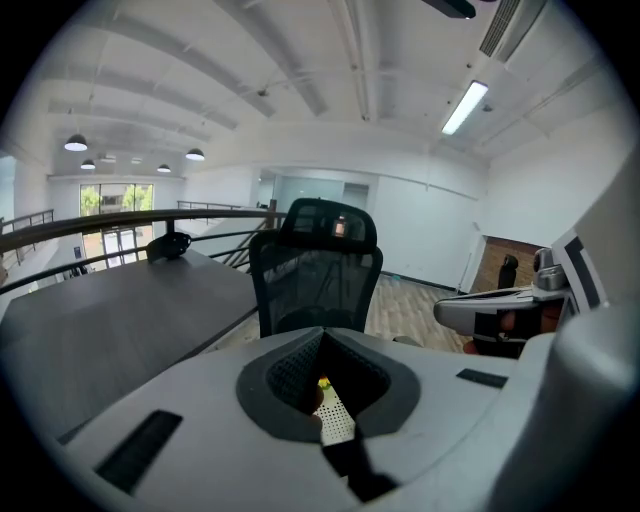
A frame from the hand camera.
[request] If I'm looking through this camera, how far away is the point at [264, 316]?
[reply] 0.477 metres
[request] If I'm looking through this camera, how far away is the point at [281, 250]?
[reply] 0.490 metres
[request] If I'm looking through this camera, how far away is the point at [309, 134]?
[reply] 3.324 metres
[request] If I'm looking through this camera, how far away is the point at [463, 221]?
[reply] 2.881 metres
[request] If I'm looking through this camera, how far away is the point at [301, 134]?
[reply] 3.363 metres
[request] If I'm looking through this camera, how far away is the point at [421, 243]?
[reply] 3.288 metres
